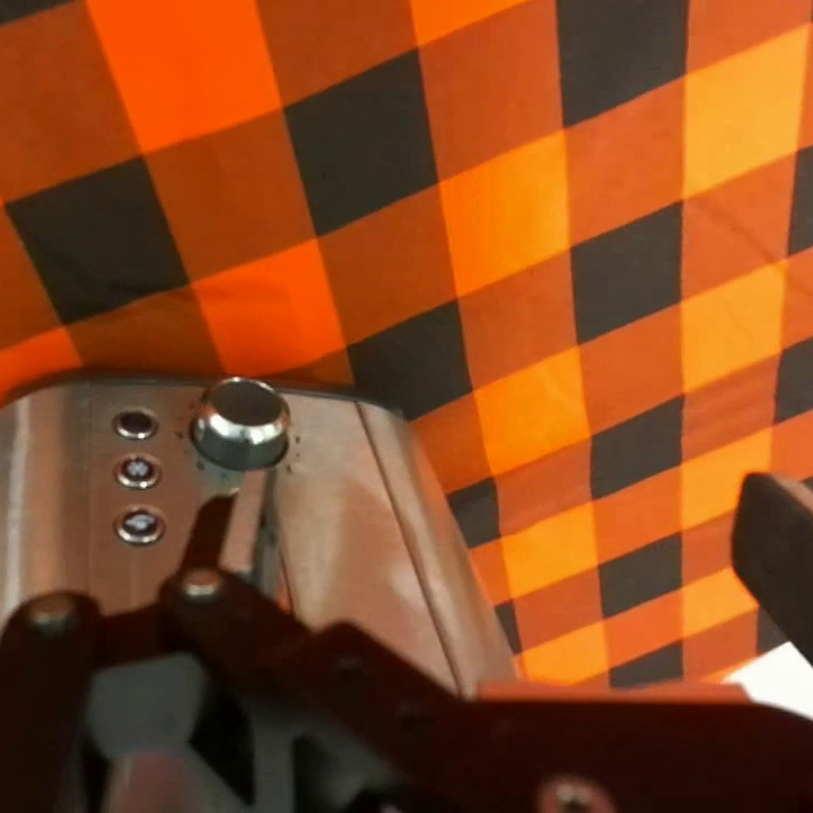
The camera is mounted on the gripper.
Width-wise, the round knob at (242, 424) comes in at 26 millimetres.
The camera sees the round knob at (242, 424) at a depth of 217 millimetres.
